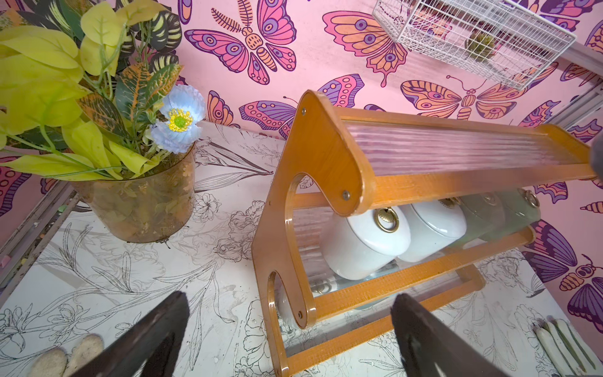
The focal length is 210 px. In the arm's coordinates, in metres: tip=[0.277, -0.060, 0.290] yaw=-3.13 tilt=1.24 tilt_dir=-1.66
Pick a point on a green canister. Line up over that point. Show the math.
Green canister: pixel (520, 200)
Spot straight below the gripper: (232, 365)
Offset right in the picture ≈ 0.363 m
Offset up in the picture ≈ 0.169 m
Picture right, in the arm's axes = (cos(yaw), sin(yaw)) = (cos(-3.13), sin(-3.13)) = (-1.000, -0.012)
Picture up, in the arm's axes = (-sin(yaw), cos(yaw)) = (0.012, -1.000)
Move = offset right × picture right + offset up × picture up = 0.363 × (-1.000, -0.012) + 0.169 × (0.012, -1.000) = (-0.361, -0.173) m
Goal = tip + move = (0.277, -0.060) + (-0.361, -0.173) = (-0.084, -0.233) m
Distance to move = √((-0.361)² + (-0.173)²) = 0.400 m
Already lined up (within 0.02 m)? 0.400 ≥ 0.02, so no
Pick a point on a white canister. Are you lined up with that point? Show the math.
White canister: pixel (363, 241)
Spot straight below the gripper: (232, 365)
Offset right in the picture ≈ 0.086 m
Offset up in the picture ≈ 0.071 m
Picture right, in the arm's axes = (cos(yaw), sin(yaw)) = (cos(-3.13), sin(-3.13)) = (-1.000, -0.012)
Picture up, in the arm's axes = (-sin(yaw), cos(yaw)) = (0.012, -1.000)
Move = offset right × picture right + offset up × picture up = 0.086 × (-1.000, -0.012) + 0.071 × (0.012, -1.000) = (-0.085, -0.072) m
Goal = tip + move = (0.277, -0.060) + (-0.085, -0.072) = (0.192, -0.132) m
Distance to move = √((-0.085)² + (-0.072)²) = 0.111 m
Lined up (within 0.02 m)? 0.111 ≥ 0.02, so no
